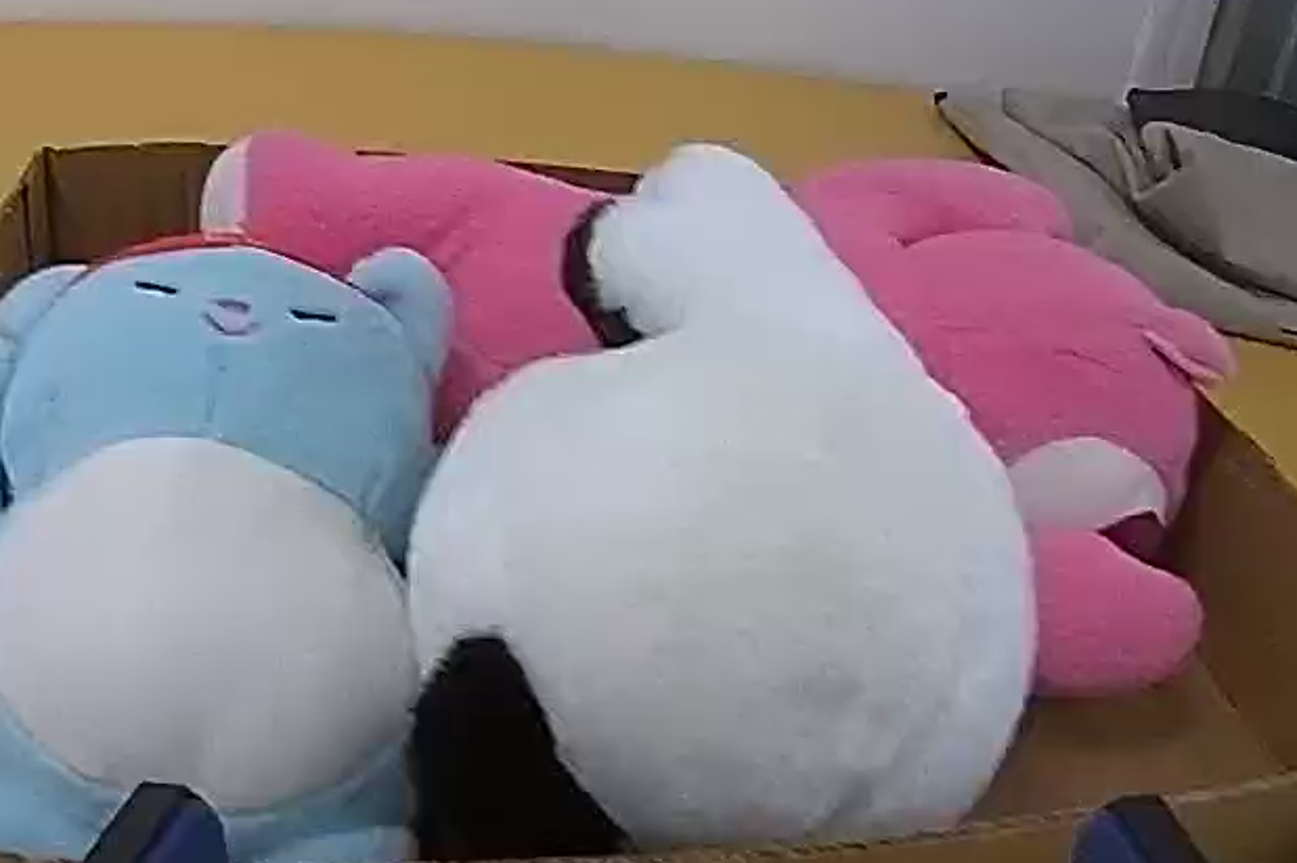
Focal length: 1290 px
Q1. To shift the view from the white plush at x=746, y=554 toward the light blue bear, should the camera pan right or left? Answer in JSON.
A1. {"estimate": "left"}

Q2. To protect a centred gripper from the light blue bear, on which side should a bumper pad go, right or left? Answer in JSON.
A2. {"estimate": "left"}

Q3. Consider two claims. First: the light blue bear is farther from the lens than the pink plush at x=1061, y=355. Second: the pink plush at x=1061, y=355 is farther from the lens than the light blue bear. Which one is correct, the second claim or the first claim? Answer in JSON.
A3. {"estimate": "the second claim"}

Q4. If a sensor reports each object's distance from the lens in meters, which reading would be lower, the pink plush at x=1061, y=355 or the light blue bear? Answer in JSON.
A4. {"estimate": "the light blue bear"}

Q5. Suppose a calibration error shifted a marker from the white plush at x=746, y=554 to the pink plush at x=1061, y=355. In which direction is the shift, right or left? Answer in JSON.
A5. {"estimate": "right"}

Q6. If x were measured leftward from the right edge, which of the pink plush at x=1061, y=355 and the image centre would have the higher x, the centre or the object? Answer in JSON.
A6. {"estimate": "the centre"}

